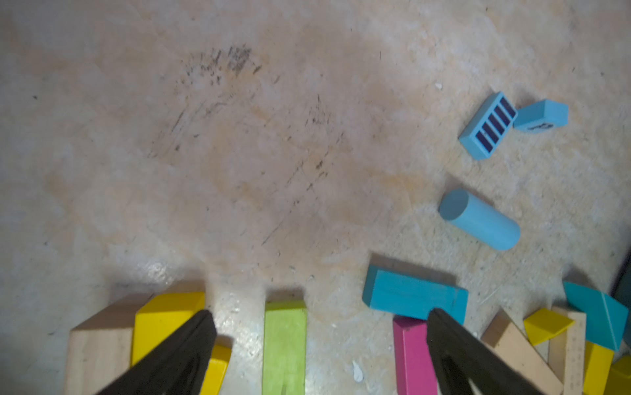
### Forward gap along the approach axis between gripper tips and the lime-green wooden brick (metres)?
~0.032 meters

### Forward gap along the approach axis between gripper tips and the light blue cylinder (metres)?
~0.090 meters

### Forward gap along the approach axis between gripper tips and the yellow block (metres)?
~0.021 meters

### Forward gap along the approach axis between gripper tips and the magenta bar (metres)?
~0.043 meters

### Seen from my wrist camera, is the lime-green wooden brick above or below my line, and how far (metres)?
Down 0.067 meters

